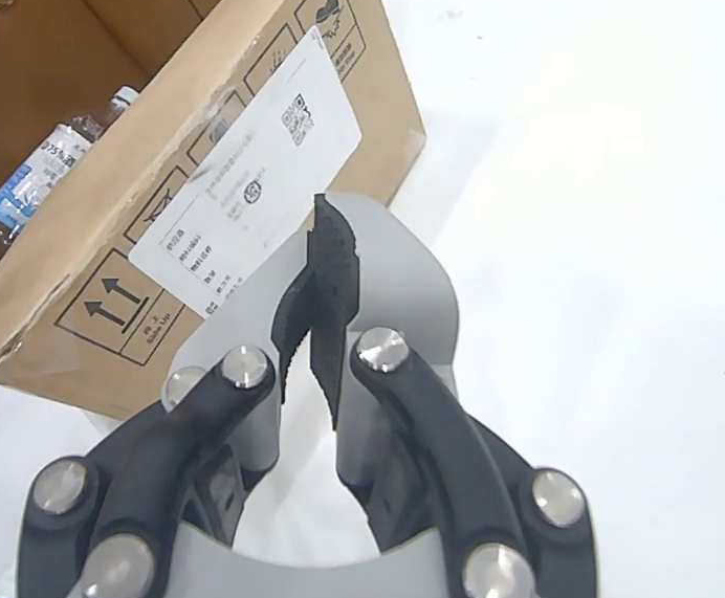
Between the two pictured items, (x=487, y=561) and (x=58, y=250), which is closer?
(x=487, y=561)

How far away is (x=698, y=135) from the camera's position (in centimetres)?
28.1

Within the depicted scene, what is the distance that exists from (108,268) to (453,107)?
0.844ft

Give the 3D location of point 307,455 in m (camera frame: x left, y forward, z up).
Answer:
(0.032, 0.279, -0.084)

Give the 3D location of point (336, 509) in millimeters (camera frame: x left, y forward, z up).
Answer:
(15, 264, -106)

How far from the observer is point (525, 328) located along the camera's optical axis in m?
0.270

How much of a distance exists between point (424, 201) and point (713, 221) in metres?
0.155

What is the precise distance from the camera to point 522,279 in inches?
11.06

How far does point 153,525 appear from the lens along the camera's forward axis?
6.4 centimetres

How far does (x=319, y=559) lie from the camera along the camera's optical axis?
257 millimetres

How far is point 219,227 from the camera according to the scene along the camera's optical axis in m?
0.212

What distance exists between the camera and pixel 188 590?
2.46 inches

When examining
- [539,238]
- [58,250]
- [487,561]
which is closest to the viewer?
[487,561]

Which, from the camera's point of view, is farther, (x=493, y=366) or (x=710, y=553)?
(x=493, y=366)

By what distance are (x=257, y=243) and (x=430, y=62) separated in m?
0.224

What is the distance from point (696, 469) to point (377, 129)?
0.221 meters

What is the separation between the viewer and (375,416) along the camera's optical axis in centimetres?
8.6

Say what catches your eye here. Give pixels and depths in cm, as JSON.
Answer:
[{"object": "box", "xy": [348, 2], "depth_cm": 22.1}, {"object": "blue label", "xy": [42, 171], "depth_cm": 36.5}]
